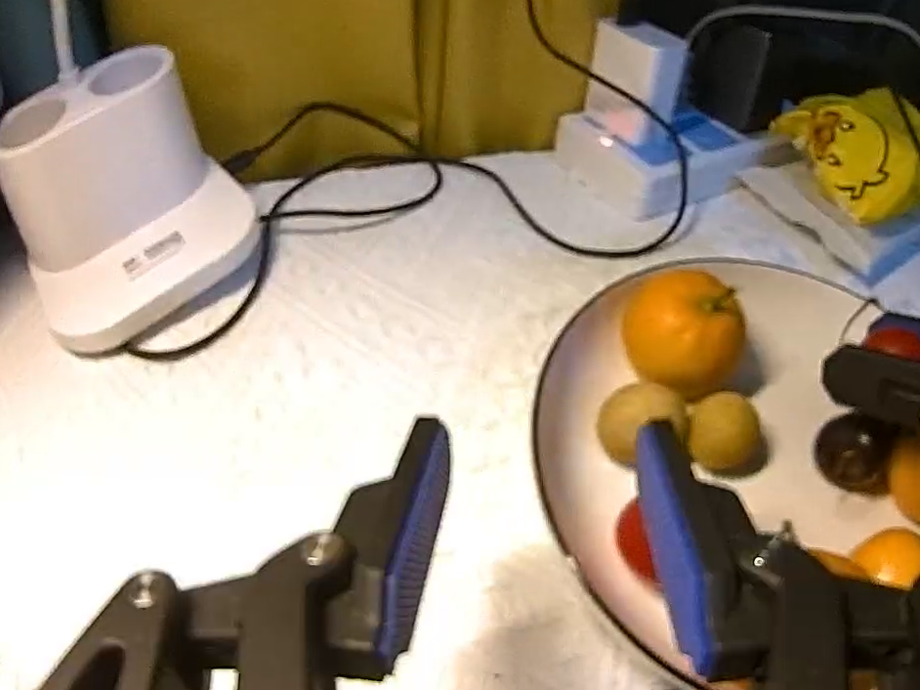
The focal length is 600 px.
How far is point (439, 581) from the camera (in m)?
0.149
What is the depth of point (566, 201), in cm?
29.8
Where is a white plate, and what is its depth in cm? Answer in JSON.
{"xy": [799, 316], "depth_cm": 22.8}
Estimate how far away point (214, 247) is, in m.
0.206
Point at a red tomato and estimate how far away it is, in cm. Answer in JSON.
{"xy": [626, 533], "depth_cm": 14.4}
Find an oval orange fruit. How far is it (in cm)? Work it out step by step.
Pixel: (686, 329)
Endpoints: (628, 304), (741, 355)
Size in pixels = sqrt((741 - 628)^2 + (355 - 304)^2) = 124 px
Actual size ≈ 4.1 cm
Depth = focal length * actual size / size in pixels = 600 * 4.1 / 124 = 19.8 cm
